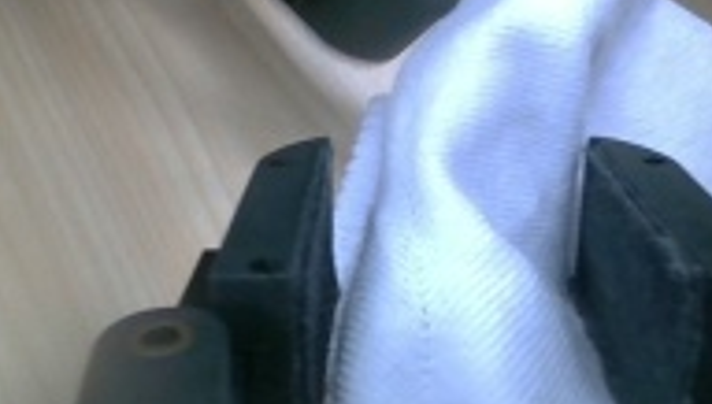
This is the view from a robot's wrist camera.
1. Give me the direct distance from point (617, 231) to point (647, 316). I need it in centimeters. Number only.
1.0
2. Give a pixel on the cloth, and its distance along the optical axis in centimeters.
(495, 324), 8.6cm
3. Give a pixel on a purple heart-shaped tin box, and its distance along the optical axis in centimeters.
not in this picture
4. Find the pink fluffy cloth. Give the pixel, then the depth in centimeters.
not in this picture
